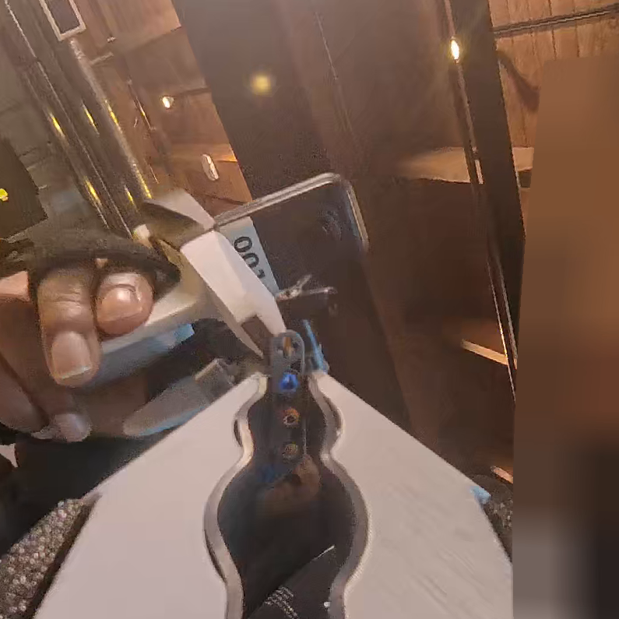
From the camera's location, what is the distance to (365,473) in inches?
3.91

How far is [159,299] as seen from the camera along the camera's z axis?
21.9cm

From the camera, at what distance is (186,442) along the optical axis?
10.6 centimetres

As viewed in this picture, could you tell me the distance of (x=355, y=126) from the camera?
4.224 meters

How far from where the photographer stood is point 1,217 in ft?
15.378

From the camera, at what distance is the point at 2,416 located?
23.7 centimetres

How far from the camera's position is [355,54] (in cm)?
405.3

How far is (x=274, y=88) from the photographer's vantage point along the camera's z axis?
13.674ft
